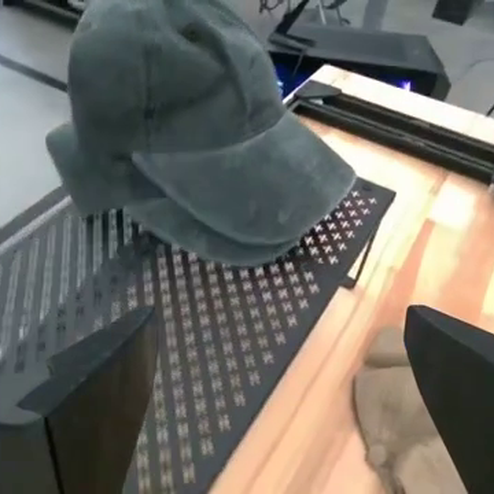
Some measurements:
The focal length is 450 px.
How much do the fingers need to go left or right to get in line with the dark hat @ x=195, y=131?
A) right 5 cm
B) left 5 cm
B
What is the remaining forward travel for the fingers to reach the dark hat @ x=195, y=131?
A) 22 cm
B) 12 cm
A
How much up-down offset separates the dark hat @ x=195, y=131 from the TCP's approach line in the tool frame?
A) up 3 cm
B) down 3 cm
A
